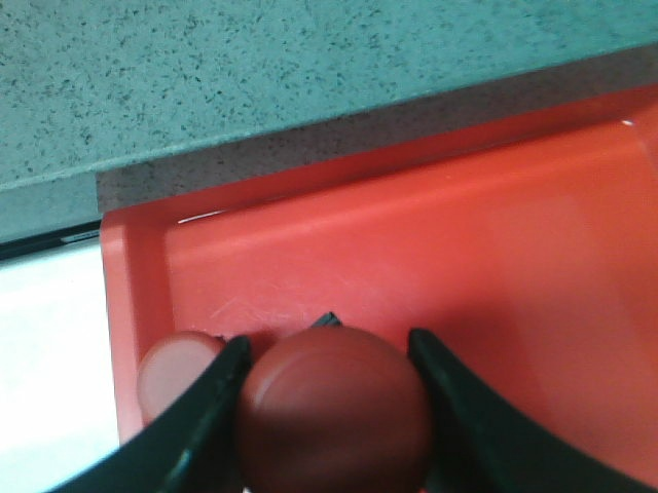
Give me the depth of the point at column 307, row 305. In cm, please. Approximately 27 cm.
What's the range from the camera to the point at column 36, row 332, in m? Approximately 0.28 m.
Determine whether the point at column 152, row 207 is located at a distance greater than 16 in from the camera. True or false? False.
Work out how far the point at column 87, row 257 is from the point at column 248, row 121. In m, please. Approximately 0.15 m.
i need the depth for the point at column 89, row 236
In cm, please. Approximately 30 cm.
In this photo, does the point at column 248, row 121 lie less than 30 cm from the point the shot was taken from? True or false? True.
